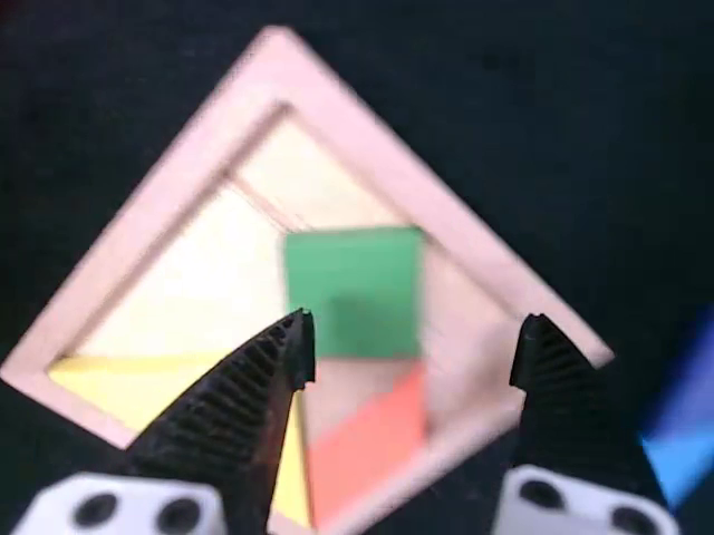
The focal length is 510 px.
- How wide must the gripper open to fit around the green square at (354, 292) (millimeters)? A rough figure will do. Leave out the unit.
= 36
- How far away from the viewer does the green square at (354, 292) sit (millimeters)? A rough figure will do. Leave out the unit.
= 137
